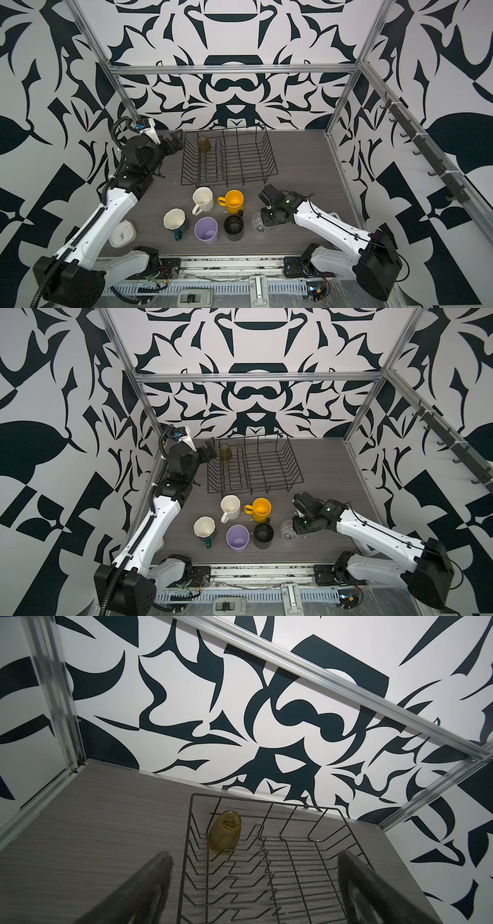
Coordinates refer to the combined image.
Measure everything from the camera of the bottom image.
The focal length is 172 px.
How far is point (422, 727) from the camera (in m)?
0.488
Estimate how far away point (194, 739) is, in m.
0.499
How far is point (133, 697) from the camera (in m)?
0.420
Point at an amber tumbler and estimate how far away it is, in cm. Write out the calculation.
Pixel: (224, 836)
Edge pixels: (211, 827), (238, 840)
Size in pixels = √((238 - 211)² + (840 - 827)²) = 30 px
Actual size ≈ 6.9 cm
Distance = focal length × actual size / size in pixels = 172 × 6.9 / 30 = 39.6 cm
